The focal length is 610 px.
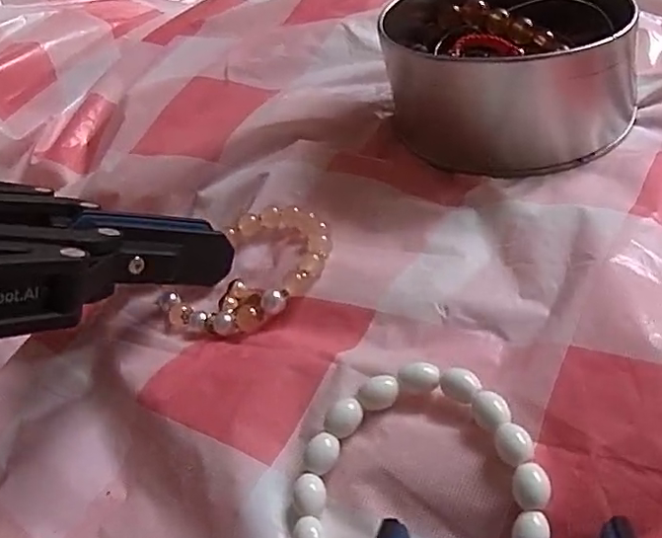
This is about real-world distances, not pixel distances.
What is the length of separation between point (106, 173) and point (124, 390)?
0.128 m

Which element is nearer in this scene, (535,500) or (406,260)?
(535,500)

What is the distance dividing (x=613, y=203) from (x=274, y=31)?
8.64 inches

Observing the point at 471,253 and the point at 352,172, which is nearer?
the point at 471,253

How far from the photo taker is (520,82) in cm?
18.5

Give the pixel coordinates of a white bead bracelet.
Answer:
(404, 385)

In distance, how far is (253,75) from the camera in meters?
0.285

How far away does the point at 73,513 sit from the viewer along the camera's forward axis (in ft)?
0.523

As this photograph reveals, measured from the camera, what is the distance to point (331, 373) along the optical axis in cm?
15.6

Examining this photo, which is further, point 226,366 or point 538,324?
point 226,366

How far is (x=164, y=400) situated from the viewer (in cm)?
17.4

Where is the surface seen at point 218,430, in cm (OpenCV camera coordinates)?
(-3.1, 4.1, 15.7)

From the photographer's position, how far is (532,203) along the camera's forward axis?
186 mm

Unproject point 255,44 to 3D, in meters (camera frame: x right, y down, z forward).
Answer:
(-0.046, -0.120, 0.311)

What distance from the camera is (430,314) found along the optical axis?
161 millimetres

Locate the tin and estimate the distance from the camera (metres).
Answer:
[513, 113], 0.194 metres

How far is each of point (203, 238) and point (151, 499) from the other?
0.083 m

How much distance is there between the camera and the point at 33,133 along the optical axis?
350mm
